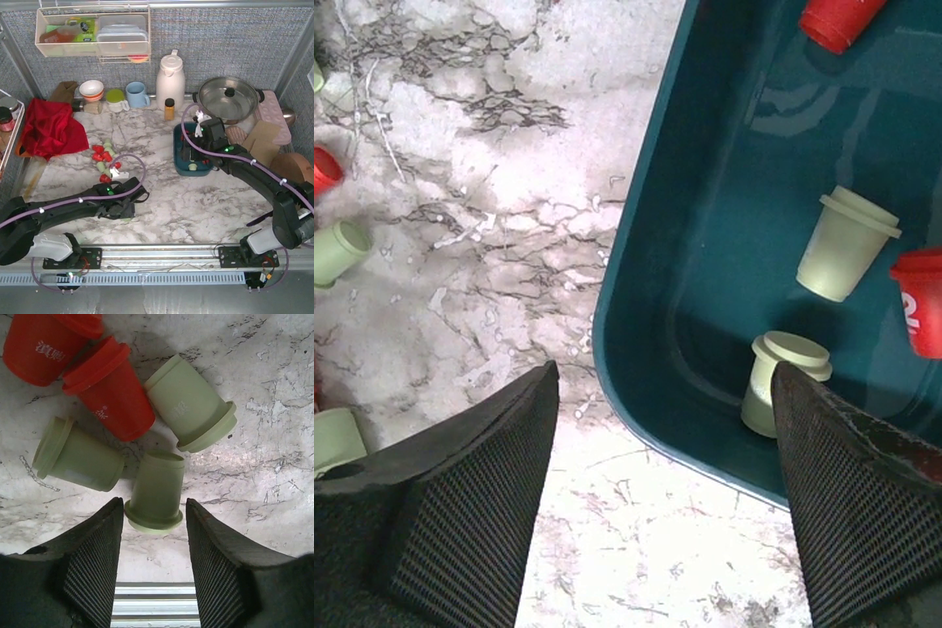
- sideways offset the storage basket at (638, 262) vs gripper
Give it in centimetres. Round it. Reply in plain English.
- 1cm to the left or so.
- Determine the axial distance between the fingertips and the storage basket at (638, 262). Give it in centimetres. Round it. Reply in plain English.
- About 8cm.
